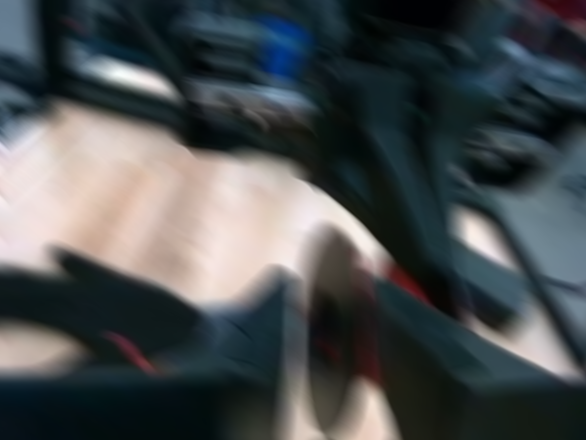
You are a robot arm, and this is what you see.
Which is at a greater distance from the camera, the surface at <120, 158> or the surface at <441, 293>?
the surface at <120, 158>
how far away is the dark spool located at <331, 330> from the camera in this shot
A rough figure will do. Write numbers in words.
five inches
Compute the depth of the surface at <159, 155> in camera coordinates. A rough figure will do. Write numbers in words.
twenty-one inches
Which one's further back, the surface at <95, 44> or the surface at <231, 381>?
the surface at <95, 44>
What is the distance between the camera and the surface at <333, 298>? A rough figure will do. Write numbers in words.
five inches
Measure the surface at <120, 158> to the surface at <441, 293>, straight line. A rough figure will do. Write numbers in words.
nineteen inches
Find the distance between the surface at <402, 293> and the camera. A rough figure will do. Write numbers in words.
four inches
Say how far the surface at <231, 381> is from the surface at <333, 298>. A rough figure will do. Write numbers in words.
three inches
